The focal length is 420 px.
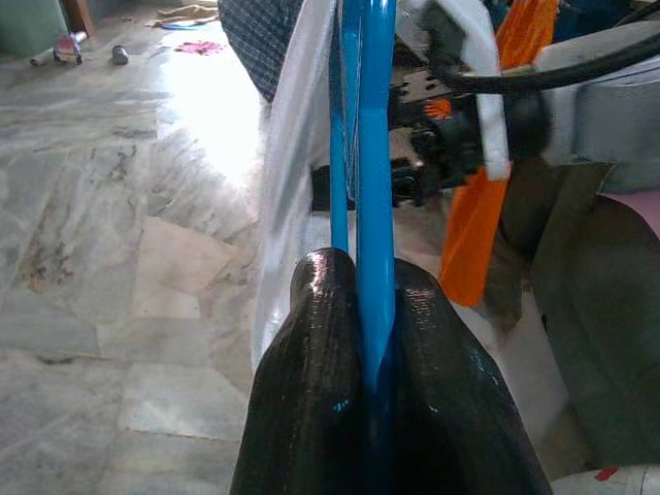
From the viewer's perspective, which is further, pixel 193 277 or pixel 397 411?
pixel 193 277

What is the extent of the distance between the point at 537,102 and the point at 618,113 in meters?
0.038

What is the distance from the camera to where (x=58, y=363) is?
2.954 feet

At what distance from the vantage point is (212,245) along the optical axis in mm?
1185

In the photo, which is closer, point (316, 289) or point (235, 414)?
point (316, 289)

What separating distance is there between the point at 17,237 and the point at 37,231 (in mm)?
50

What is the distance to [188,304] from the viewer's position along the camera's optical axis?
102.6 cm

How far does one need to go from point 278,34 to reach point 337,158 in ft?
2.211

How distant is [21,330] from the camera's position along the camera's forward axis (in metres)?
0.952

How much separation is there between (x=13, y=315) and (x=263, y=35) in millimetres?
859

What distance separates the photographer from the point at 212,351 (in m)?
0.938

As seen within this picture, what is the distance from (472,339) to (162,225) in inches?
50.64

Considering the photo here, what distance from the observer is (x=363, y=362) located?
6.6 centimetres

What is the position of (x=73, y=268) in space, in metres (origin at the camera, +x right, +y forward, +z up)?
(-0.679, 1.091, -0.062)

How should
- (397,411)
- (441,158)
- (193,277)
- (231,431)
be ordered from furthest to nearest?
(193,277), (231,431), (441,158), (397,411)

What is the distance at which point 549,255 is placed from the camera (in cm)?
100.0

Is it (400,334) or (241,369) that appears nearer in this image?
(400,334)

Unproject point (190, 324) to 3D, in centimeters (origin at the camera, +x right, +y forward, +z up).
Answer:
(-33.8, 98.4, -18.6)

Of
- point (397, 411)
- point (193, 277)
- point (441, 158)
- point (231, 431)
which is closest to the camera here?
point (397, 411)

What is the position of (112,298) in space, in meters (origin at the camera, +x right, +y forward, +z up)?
(-0.543, 1.027, -0.131)

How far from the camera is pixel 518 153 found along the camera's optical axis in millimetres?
240

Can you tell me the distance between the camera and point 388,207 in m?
0.075

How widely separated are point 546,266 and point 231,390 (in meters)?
0.789
